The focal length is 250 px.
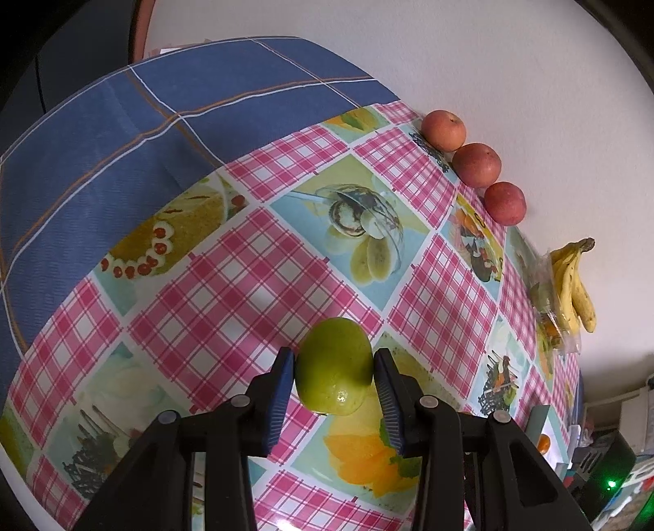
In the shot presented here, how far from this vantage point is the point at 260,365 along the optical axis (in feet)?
0.442

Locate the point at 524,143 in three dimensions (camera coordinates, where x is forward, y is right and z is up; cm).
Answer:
(27.9, 33.0, 24.8)

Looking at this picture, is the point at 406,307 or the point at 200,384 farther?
the point at 406,307

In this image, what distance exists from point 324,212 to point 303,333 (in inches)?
3.70

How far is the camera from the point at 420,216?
236mm

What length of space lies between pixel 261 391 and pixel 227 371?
0.180 feet

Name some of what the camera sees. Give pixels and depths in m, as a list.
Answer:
- blue cloth (163, 135): 0.147 m
- checked tablecloth (229, 302): 0.138 m
- green round fruit (332, 366): 0.104 m

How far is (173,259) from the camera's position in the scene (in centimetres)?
13.0

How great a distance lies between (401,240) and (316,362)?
147 mm

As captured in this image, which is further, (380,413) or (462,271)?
(462,271)

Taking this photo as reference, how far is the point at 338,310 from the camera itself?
0.547ft

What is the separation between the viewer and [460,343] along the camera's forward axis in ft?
0.688

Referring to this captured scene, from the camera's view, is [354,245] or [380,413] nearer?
[380,413]

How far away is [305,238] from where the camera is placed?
0.568ft

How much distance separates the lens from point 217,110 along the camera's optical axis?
177 millimetres

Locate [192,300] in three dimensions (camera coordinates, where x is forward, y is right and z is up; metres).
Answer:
(0.129, -0.080, -0.007)

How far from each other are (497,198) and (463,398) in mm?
296

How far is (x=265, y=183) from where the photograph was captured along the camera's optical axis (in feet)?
0.569
